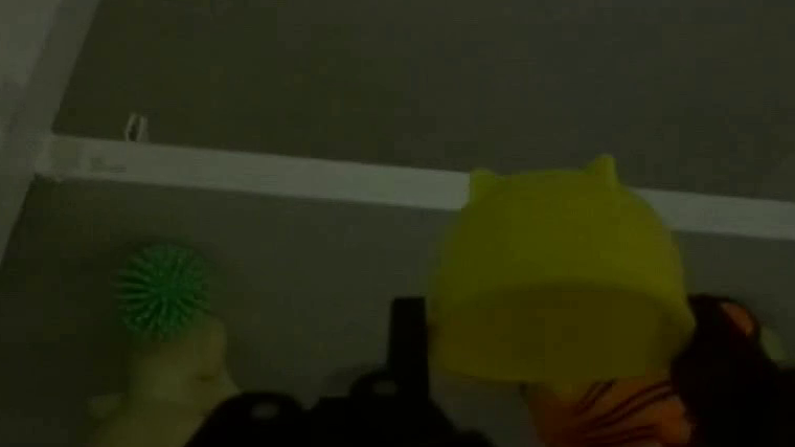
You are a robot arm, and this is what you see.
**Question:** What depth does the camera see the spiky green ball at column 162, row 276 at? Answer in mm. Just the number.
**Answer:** 297

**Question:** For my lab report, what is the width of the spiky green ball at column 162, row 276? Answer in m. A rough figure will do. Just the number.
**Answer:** 0.03

